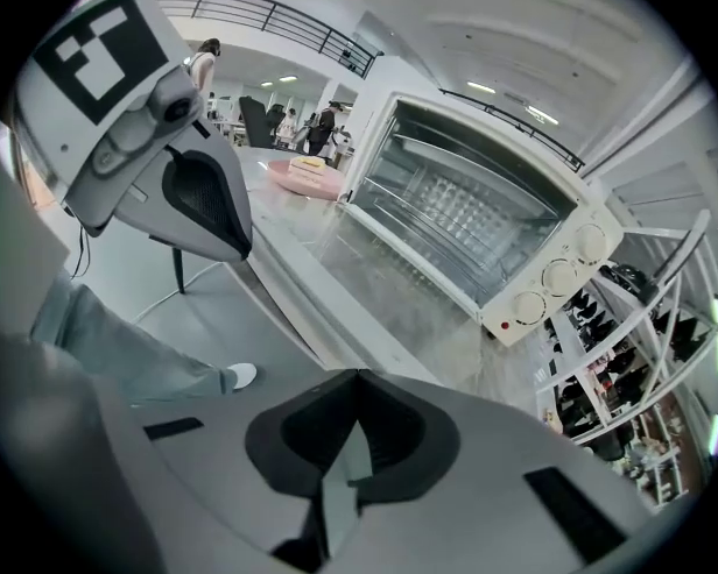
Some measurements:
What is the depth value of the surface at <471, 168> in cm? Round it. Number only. 21
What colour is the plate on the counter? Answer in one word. Pink
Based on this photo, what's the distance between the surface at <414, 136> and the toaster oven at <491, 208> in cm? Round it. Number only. 25
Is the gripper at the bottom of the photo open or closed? The gripper at the bottom looks closed, with its tips together.
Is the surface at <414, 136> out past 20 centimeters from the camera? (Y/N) Y
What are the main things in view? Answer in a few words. Toaster oven, pink plate with food, grippers, people, railing
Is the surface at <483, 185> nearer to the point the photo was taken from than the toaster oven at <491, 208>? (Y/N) Y
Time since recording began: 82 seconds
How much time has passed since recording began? 82 seconds have passed since recording began.
